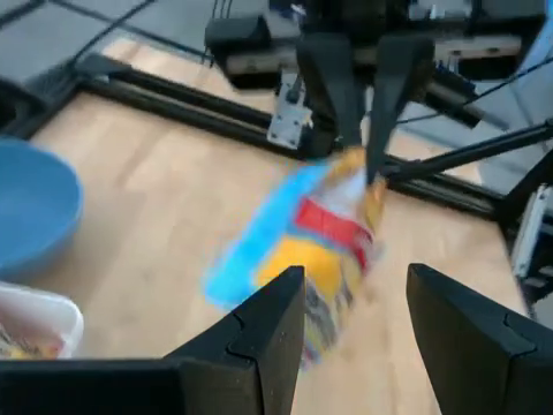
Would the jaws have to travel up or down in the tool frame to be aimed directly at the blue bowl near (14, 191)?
down
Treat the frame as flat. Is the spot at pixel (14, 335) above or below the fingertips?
below
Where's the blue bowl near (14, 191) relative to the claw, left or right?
left
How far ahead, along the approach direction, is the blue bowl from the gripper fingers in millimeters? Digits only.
265
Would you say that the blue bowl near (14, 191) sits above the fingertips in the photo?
yes
